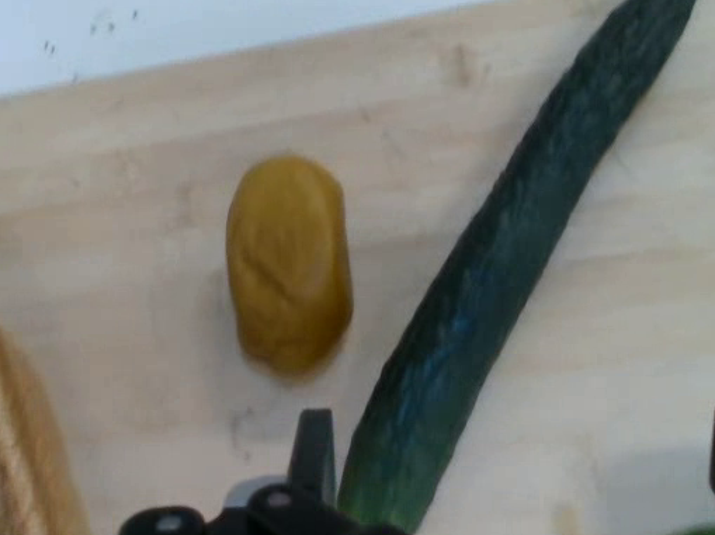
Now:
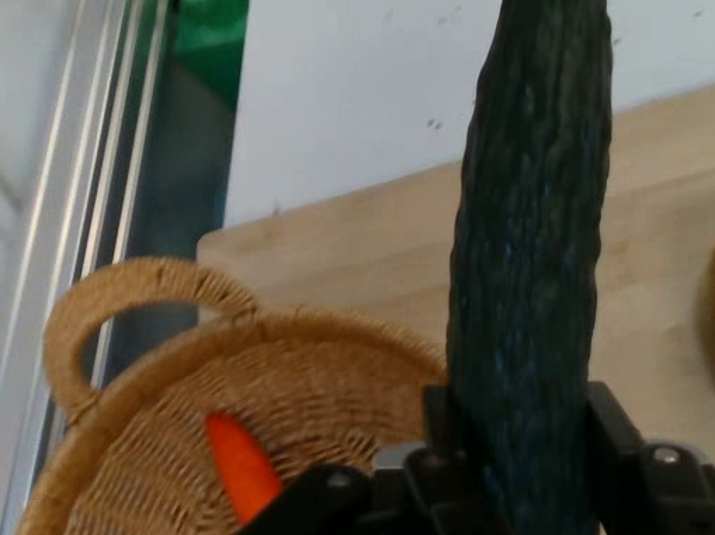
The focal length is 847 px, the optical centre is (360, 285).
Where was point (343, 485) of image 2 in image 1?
on the gripper
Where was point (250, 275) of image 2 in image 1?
out of view
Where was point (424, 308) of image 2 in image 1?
out of view
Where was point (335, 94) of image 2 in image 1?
out of view
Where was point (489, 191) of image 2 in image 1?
moved
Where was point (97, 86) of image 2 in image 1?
out of view
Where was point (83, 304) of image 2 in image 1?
out of view
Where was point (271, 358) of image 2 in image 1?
out of view
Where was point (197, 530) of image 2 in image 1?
out of view
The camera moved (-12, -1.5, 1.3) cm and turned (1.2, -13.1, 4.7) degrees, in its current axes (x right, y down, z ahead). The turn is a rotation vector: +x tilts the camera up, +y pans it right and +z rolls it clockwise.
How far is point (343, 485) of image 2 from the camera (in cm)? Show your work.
Same point in image 1: it moves with the camera, so can't triangulate
Depth by eye ≈ 13.1 cm
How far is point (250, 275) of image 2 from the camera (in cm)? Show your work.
Same point in image 1: out of view, so can't triangulate
Depth by eye ≈ 50.8 cm
